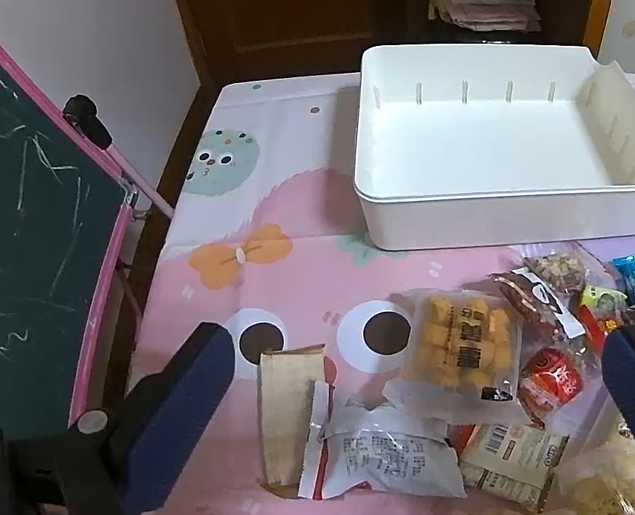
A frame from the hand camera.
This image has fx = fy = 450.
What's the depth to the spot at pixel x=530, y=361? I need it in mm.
313 millimetres
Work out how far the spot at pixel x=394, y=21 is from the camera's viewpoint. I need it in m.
1.470 metres
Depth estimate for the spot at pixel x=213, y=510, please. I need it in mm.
319 millimetres
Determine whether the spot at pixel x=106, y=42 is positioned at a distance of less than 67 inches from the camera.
yes
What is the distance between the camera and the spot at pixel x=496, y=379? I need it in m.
0.293 metres
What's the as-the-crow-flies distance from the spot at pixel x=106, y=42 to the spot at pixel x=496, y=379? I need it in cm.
125.6 centimetres
